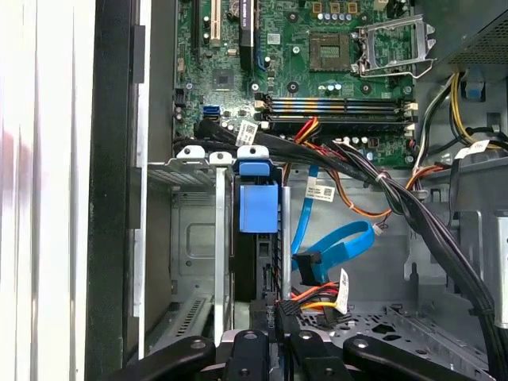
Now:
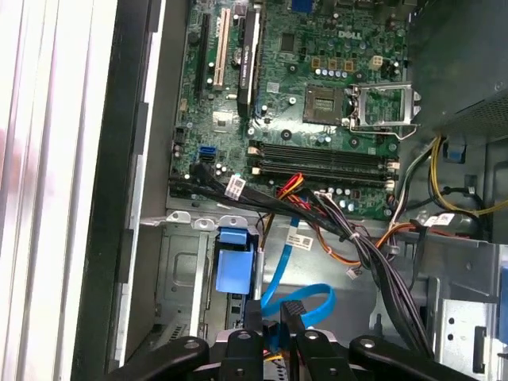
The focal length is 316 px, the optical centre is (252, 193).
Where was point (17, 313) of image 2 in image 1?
[24, 304]
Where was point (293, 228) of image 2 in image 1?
[312, 178]
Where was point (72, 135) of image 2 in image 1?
[65, 111]
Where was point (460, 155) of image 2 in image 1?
[480, 92]
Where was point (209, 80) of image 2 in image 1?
[205, 35]
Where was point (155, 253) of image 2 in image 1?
[166, 224]
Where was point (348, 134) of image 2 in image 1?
[358, 80]
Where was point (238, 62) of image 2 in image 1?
[235, 13]
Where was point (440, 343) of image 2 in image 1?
[500, 266]
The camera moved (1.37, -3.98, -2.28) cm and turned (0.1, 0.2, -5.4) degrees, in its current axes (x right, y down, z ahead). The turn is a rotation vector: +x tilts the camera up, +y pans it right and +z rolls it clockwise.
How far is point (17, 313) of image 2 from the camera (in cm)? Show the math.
Match in image 1: (24, 304)
Lens distortion: small
With the camera's turn undone = (24, 304) rotated by (-0.1, -0.2, 5.4) degrees = (13, 283)
Shift in y = 283 - 313 = -30 px
Pixels from centre = 283 - 193 = 90 px
Depth = (focal length * move down - pixels from centre * move ahead) / shift = (316 * (-3.98) - 90 * (-2.28)) / (-30) = (-1257.68 - (-205.2)) / (-30) = -1052.48 / (-30) = 35.1 cm
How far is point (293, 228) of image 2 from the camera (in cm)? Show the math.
Match in image 1: (312, 178)
Lens distortion: small
With the camera's turn undone = (312, 178) rotated by (-0.1, -0.2, 5.4) degrees = (312, 184)
Shift in y = 184 - 228 = -44 px
Pixels from centre = 184 - 193 = -9 px
Depth = (focal length * move down - pixels from centre * move ahead) / shift = (316 * (-3.98) - (-9) * (-2.28)) / (-44) = (-1257.68 - 20.52) / (-44) = -1278.2 / (-44) = 29.1 cm
